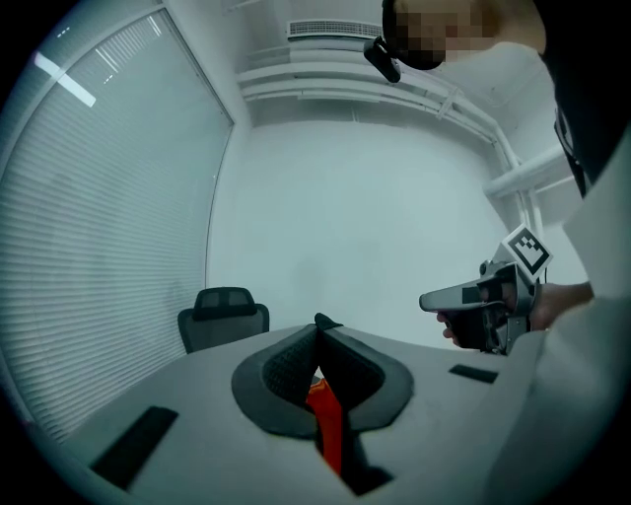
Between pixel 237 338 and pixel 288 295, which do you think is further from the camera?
pixel 288 295

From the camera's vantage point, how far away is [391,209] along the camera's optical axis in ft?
3.727

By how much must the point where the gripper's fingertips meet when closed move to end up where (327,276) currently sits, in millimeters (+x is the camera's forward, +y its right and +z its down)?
(996, 81, 139)

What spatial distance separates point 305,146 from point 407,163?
0.993 meters

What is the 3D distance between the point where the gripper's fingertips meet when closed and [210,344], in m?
0.876

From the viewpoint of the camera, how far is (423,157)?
117.8 cm

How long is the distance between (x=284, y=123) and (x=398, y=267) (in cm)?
179.3

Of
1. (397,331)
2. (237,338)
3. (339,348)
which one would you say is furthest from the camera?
(397,331)

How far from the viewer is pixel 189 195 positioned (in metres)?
0.698

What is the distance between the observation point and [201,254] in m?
0.831

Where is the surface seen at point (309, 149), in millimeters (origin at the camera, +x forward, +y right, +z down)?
(1223, -63, -945)

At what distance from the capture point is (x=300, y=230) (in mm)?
1149

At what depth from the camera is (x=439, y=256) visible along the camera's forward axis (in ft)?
3.548

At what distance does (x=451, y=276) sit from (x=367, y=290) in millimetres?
823

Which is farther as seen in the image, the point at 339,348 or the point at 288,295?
the point at 288,295

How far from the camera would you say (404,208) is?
113.3cm

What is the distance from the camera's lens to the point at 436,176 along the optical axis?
1.154 metres

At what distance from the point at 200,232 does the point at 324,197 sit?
0.941 meters

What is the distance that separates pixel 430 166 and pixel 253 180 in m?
1.731

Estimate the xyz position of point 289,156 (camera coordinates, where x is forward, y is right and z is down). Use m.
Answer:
(1.224, -0.244, -0.874)

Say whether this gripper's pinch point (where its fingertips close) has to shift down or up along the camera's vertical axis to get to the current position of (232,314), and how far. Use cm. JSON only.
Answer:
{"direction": "down", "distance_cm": 31.1}

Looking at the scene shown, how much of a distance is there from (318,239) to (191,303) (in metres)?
0.966

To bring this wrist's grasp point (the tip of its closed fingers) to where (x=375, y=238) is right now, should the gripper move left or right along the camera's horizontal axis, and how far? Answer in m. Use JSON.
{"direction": "right", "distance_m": 0.456}

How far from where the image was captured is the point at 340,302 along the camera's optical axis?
1083 mm

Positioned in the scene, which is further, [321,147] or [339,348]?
[321,147]

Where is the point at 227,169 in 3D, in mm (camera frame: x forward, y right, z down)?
(1015, -719, -667)

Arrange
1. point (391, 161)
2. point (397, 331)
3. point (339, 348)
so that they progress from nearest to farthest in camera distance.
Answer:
point (339, 348), point (397, 331), point (391, 161)
